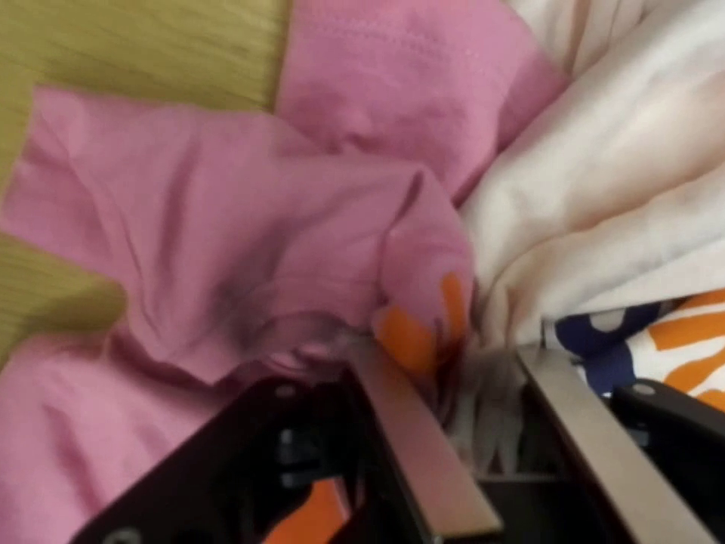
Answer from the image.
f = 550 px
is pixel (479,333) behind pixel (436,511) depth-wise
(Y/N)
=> Y
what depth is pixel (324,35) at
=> The z-distance from the camera to pixel (324,35) is 13.0cm.
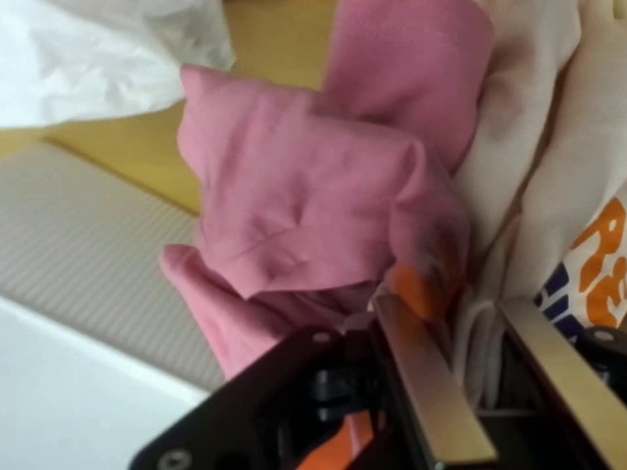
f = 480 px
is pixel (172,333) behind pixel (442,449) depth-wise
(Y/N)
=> Y
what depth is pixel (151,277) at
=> The z-distance from the camera to pixel (151,277) is 34.7cm.
